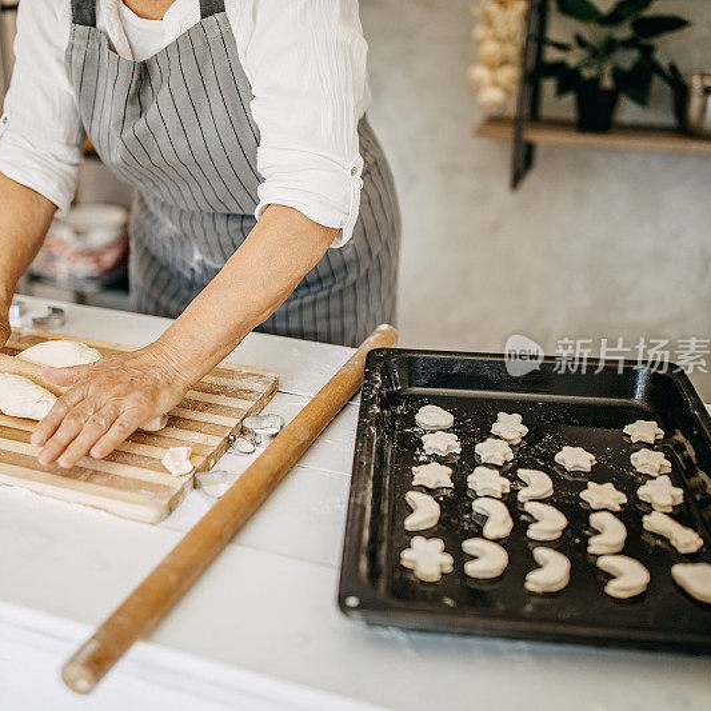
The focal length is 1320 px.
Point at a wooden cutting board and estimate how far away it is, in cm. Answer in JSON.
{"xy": [15, 459], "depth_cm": 173.3}
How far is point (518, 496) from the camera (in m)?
1.659
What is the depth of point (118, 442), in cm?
169.9
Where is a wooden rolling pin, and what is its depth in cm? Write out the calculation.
Location: (215, 526)
Opposite edges: (71, 686), (394, 328)
Size in pixels = sqrt((394 - 71)^2 + (686 - 328)^2) = 482 px
Physical size: about 57.6 cm
Distance from the camera = focal length * physical size / size in pixels = 1320 * 57.6 / 482 = 157.7 cm
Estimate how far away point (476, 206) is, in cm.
339.0
